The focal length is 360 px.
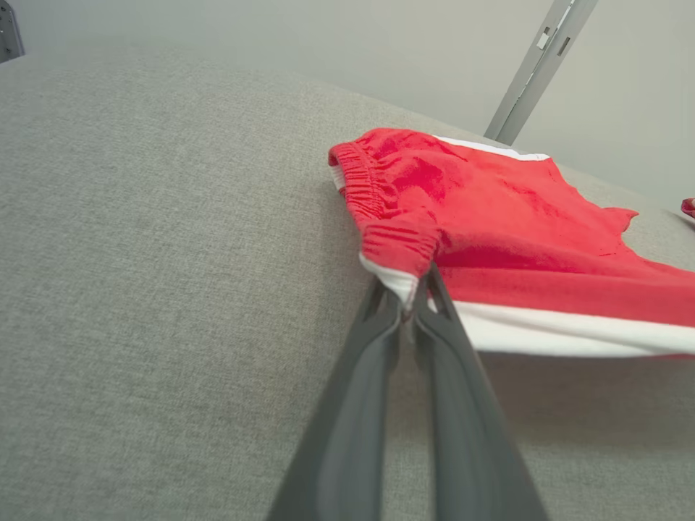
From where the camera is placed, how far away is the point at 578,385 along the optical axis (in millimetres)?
200

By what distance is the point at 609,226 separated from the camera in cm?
29.6

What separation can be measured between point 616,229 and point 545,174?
0.106m

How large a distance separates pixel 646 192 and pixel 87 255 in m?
1.076

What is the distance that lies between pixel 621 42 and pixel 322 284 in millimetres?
792

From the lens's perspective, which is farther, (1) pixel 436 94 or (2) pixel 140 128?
(1) pixel 436 94

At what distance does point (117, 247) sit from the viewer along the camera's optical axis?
0.639 ft

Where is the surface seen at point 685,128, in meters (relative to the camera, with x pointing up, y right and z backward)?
(0.294, 0.748, -0.675)

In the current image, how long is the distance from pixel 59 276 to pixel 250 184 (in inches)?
4.47

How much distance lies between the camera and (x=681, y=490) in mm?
176

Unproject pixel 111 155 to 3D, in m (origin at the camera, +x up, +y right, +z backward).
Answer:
(0.067, -0.149, -0.238)

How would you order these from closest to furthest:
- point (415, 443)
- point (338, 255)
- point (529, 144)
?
point (415, 443)
point (338, 255)
point (529, 144)

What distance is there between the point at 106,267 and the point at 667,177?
3.539 ft

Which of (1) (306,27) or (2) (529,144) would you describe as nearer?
(1) (306,27)

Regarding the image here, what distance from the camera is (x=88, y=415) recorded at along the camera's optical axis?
0.149m

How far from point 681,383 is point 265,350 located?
0.908ft

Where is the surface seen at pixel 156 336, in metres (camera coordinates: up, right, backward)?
(-0.035, -0.086, -0.171)

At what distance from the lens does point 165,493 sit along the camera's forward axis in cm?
14.1

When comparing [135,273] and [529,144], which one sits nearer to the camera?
[135,273]

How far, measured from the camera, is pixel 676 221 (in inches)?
16.76

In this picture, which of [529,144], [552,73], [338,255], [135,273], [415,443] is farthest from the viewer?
[529,144]

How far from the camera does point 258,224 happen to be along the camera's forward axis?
0.736 ft

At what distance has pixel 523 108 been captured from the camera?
70.6 cm
